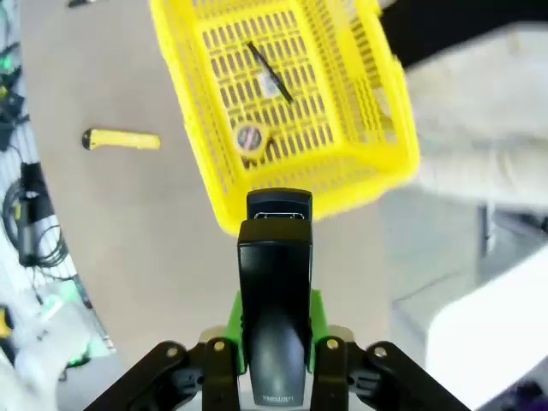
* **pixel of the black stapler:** (275,317)
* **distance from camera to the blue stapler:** Not in frame.
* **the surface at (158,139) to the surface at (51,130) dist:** 0.222 m.
